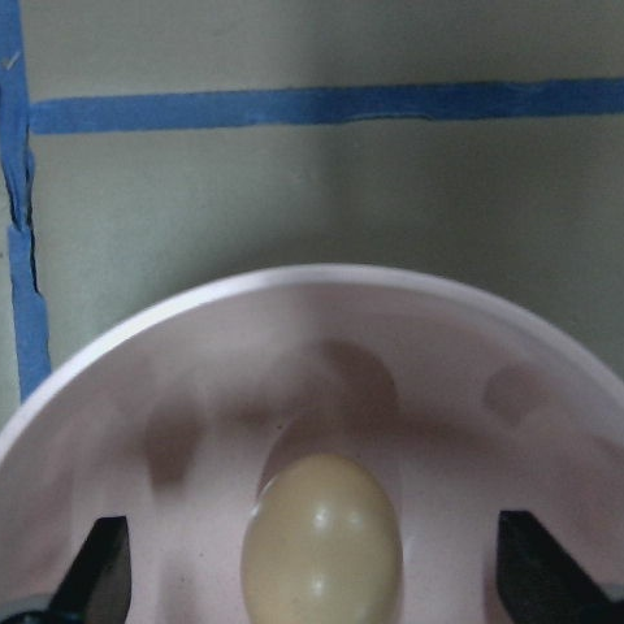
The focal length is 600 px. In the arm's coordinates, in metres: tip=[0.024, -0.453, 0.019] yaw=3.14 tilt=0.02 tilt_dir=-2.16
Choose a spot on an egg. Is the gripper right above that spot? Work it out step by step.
Egg: pixel (320, 549)
Where the gripper would land: (309, 530)
Error right in the image ≈ 0.002 m
Error up in the image ≈ 0.000 m
Image right, in the arm's axes = (cos(yaw), sin(yaw)) = (cos(3.14), sin(3.14)) = (-1.000, 0.002)
Image up, in the arm's axes = (-sin(yaw), cos(yaw)) = (-0.002, -1.000)
Move = error right * image right + error up * image up = 0.002 * (-1.000, 0.002) + 0.000 * (-0.002, -1.000) = (-0.002, 0.000) m
New position = tip + move = (0.024, -0.453) + (-0.002, 0.000) = (0.022, -0.453) m
Length of the move = sqrt((-0.002)^2 + 0.000^2) = 0.002 m
Lined up (within 0.02 m)? 0.002 < 0.02, so yes
